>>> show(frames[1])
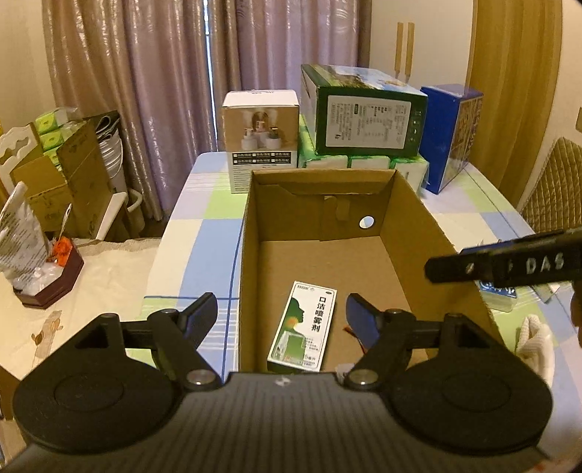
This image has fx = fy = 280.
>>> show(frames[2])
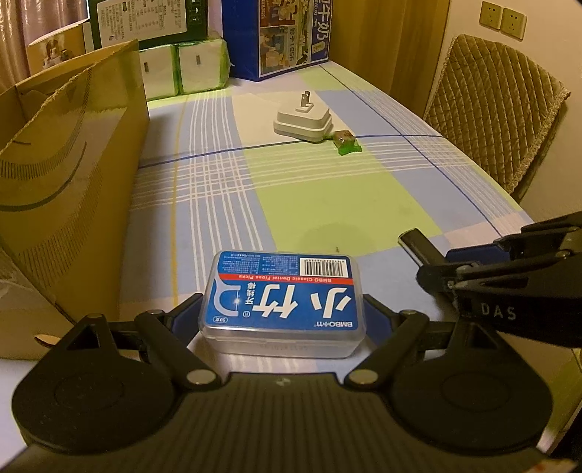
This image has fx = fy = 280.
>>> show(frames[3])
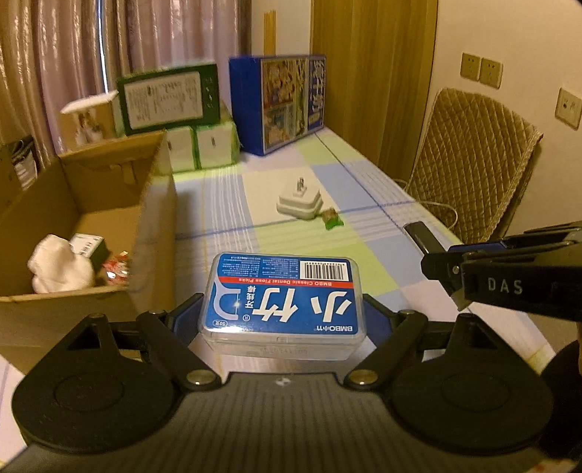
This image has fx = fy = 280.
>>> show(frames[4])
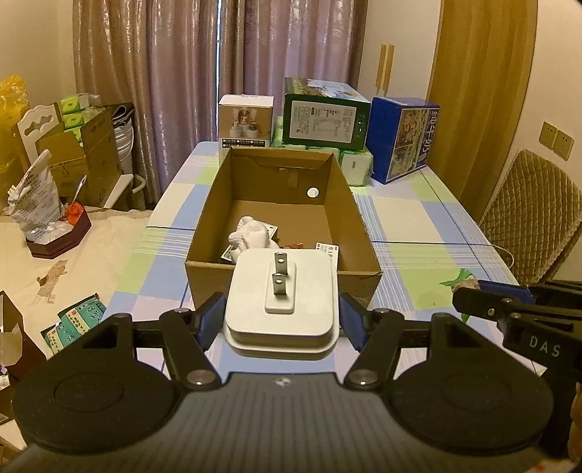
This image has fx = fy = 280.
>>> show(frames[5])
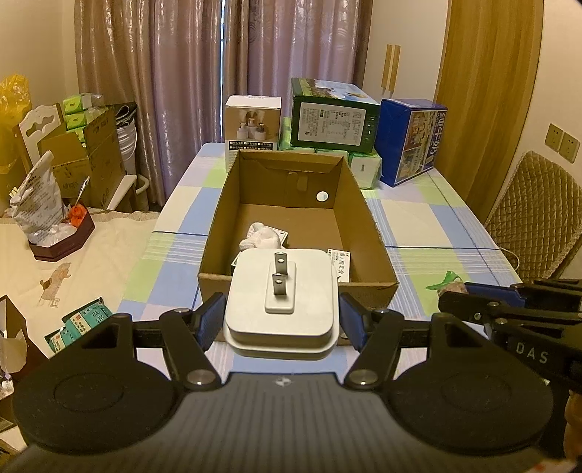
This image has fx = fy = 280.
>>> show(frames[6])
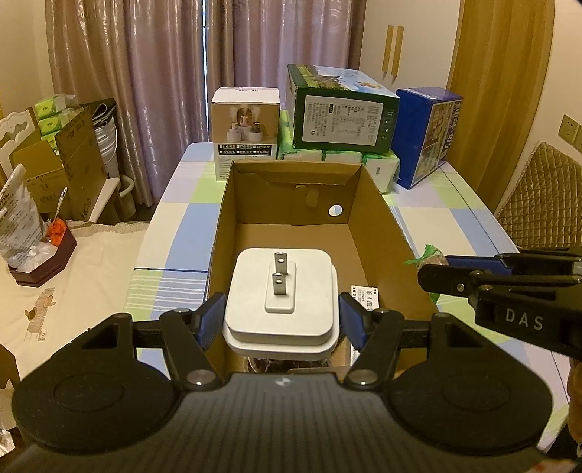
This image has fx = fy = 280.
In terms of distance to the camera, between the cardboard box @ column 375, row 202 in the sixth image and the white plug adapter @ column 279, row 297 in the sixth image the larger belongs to the cardboard box.
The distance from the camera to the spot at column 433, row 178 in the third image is 89 cm.
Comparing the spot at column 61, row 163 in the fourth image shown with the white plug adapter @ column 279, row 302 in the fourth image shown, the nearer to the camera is the white plug adapter @ column 279, row 302 in the fourth image shown.
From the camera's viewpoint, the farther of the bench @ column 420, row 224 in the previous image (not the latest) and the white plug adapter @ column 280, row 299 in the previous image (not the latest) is the bench.
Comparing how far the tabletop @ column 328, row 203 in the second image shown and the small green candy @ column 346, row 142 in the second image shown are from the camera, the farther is the small green candy.
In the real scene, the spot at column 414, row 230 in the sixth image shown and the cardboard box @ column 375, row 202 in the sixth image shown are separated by 19 cm, point to point.
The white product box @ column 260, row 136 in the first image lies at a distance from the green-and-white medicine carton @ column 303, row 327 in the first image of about 34 cm.
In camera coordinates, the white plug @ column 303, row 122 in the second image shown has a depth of 30 cm.
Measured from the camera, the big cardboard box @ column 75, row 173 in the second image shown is 12 cm away.
